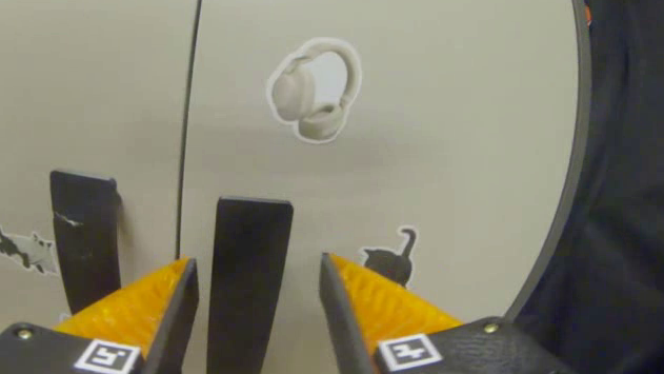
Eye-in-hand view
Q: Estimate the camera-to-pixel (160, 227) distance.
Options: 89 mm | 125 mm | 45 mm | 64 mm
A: 125 mm
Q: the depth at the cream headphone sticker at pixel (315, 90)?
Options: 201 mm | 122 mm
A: 122 mm
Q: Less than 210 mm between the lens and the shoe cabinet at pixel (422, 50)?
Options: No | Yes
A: Yes
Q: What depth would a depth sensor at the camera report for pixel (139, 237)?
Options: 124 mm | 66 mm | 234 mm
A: 124 mm
